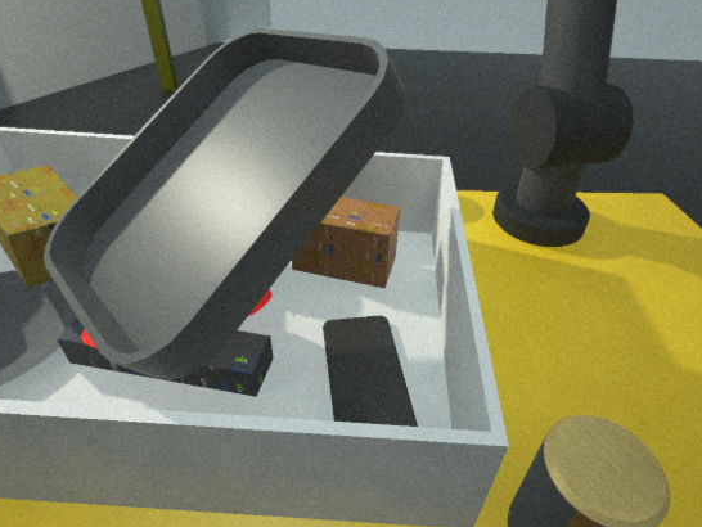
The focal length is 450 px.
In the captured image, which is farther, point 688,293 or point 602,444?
point 688,293

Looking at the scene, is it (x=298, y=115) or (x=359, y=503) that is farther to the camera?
(x=298, y=115)

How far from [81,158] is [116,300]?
13.11 inches

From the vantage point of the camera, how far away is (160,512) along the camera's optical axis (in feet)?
1.18

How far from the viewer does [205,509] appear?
35.7 centimetres

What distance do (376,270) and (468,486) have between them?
279mm

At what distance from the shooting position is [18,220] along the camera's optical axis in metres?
0.45

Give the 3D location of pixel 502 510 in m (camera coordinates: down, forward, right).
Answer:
(0.196, 0.359, 0.120)

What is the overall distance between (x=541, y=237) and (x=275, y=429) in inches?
19.06

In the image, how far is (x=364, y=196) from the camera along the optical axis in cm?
62.1

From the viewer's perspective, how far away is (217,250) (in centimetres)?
35.9

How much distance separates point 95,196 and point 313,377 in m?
0.28

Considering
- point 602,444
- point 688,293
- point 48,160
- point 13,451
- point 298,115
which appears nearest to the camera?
point 602,444

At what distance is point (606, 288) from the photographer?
567 mm

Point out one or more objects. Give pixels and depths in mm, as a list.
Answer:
- box [25, 215]: 457 mm
- can [588, 494]: 261 mm
- phone [365, 373]: 447 mm

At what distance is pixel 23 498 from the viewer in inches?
14.36

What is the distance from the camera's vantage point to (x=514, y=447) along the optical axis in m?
0.40

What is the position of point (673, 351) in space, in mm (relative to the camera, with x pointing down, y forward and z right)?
(98, 487, 358)
